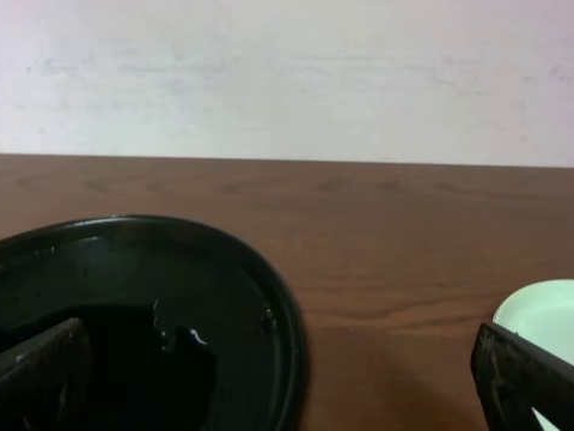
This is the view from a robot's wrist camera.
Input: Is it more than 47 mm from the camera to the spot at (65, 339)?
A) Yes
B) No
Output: A
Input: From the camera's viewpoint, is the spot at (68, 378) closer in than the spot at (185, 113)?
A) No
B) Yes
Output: B
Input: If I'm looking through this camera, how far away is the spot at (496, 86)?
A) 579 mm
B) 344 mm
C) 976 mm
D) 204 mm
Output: A
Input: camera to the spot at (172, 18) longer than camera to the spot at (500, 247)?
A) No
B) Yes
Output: B
